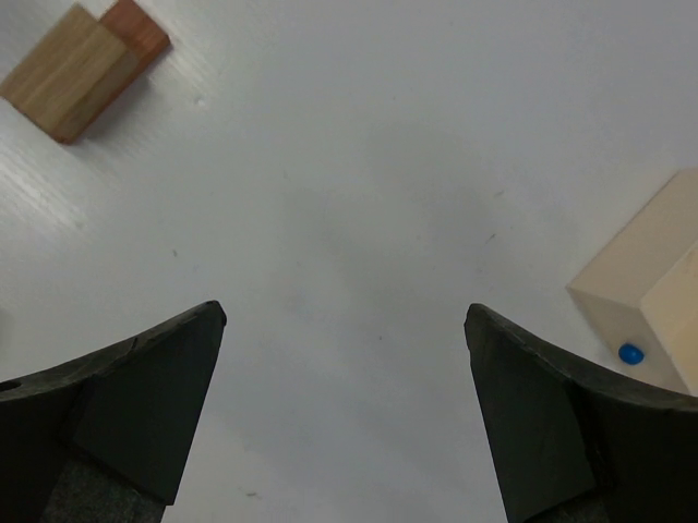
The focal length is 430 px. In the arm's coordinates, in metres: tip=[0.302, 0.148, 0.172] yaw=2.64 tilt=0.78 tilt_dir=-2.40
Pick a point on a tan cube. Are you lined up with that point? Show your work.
Tan cube: at (636, 293)
Going straight down, the gripper lands at: (283, 252)
Error right in the image ≈ 0.262 m
Error up in the image ≈ -0.035 m
Image right, in the arm's axes = (cos(yaw), sin(yaw)) = (cos(2.64), sin(2.64)) = (-0.877, 0.481)
Image up, in the arm's axes = (-sin(yaw), cos(yaw)) = (-0.481, -0.877)
Move = error right × image right + error up × image up = 0.262 × (-0.877, 0.481) + (-0.035) × (-0.481, -0.877) = (-0.213, 0.157) m
Target = tip + move = (0.302, 0.148) + (-0.213, 0.157) = (0.089, 0.305) m
Length of the move = √((-0.213)² + 0.157²) = 0.265 m
Lined up (within 0.02 m)? 0.265 ≥ 0.02, so no
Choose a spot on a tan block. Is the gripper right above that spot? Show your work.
Tan block: at (69, 76)
Going straight down, the gripper lands at: (283, 252)
Error right in the image ≈ -0.111 m
Error up in the image ≈ 0.101 m
Image right, in the arm's axes = (cos(yaw), sin(yaw)) = (cos(2.64), sin(2.64)) = (-0.877, 0.481)
Image up, in the arm's axes = (-sin(yaw), cos(yaw)) = (-0.481, -0.877)
Move = error right × image right + error up × image up = -0.111 × (-0.877, 0.481) + 0.101 × (-0.481, -0.877) = (0.049, -0.142) m
Target = tip + move = (0.302, 0.148) + (0.049, -0.142) = (0.351, 0.006) m
Length of the move = √(0.049² + (-0.142)²) = 0.150 m
Lined up (within 0.02 m)? 0.150 ≥ 0.02, so no
